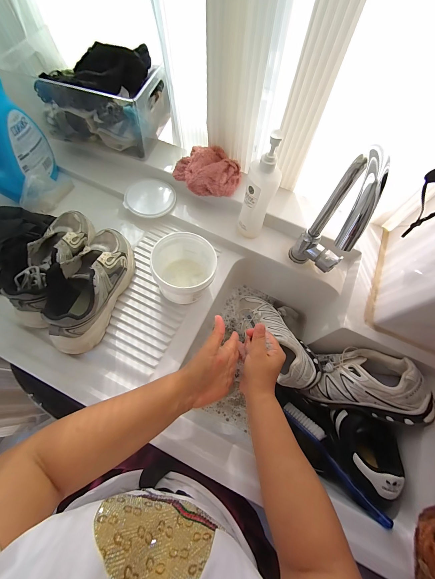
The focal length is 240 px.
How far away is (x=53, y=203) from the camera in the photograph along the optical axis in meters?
0.591

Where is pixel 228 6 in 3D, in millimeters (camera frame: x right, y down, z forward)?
(16, -427, 360)

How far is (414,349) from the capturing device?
1.698ft

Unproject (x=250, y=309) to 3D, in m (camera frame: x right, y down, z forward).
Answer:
(0.087, 0.054, 0.634)

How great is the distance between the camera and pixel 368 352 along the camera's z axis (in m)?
0.487

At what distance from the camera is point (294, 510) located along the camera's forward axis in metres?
0.292

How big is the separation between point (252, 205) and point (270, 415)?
1.267 feet

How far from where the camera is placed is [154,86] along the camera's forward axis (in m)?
0.558

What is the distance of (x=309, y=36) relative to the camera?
1.159ft

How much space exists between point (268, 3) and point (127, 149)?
0.401 meters

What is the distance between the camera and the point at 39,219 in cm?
54.5

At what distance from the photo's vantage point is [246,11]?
36.1 centimetres

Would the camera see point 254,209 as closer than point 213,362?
No

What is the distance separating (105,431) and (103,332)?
0.678 feet

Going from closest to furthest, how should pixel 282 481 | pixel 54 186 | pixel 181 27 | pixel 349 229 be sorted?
pixel 349 229, pixel 282 481, pixel 181 27, pixel 54 186

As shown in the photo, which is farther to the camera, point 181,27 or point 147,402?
point 181,27

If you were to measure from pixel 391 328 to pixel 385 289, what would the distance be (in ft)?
0.283

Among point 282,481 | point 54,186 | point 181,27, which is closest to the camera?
point 282,481

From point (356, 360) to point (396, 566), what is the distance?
0.303 metres

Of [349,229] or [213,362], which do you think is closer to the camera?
[349,229]

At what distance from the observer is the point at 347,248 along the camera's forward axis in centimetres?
28.9

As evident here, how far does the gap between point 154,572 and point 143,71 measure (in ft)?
2.850

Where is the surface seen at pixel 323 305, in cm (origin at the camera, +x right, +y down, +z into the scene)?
(26.1, 3.9, 58.6)
